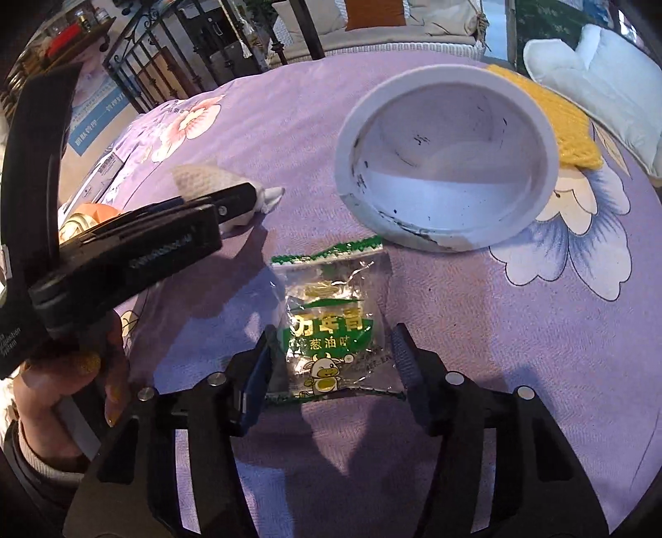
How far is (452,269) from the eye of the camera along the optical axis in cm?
10.9

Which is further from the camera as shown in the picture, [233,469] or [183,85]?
[183,85]

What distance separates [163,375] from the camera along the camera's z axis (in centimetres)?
12.2

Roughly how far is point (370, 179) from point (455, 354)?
82 millimetres

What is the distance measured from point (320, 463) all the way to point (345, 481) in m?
0.014

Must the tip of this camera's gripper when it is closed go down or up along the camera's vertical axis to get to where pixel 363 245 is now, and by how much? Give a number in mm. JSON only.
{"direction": "up", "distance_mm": 47}

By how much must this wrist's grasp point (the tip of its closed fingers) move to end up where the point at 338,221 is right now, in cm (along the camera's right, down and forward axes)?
(0.0, -6.2, 0.6)

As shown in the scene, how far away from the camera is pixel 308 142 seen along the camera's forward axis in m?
0.173

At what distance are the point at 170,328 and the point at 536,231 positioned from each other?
0.718 ft

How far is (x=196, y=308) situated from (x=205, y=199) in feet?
0.219

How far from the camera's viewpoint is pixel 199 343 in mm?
126

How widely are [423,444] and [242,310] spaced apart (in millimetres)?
109

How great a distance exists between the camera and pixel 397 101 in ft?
0.224

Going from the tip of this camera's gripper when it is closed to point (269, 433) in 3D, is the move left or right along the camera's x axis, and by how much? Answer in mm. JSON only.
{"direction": "left", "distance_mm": 31}

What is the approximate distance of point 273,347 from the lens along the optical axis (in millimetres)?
104

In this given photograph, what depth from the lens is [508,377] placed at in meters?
0.081

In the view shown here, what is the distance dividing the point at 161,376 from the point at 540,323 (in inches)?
8.18

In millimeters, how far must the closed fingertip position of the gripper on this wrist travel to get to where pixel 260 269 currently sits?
56

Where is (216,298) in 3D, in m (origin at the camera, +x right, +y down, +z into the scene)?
(-0.069, 0.017, 0.136)

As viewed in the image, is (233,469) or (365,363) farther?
(365,363)

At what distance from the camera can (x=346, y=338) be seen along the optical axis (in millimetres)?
105

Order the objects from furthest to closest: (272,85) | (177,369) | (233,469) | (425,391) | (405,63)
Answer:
(272,85)
(405,63)
(177,369)
(425,391)
(233,469)

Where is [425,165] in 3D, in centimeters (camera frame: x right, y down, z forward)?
(4.7, -5.4, 12.1)

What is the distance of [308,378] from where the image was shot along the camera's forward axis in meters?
0.101

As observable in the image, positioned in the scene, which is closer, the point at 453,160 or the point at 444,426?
the point at 444,426

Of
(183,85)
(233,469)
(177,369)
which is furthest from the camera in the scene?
(183,85)

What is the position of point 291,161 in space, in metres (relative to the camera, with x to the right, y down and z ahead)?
(-0.032, -0.076, 0.169)
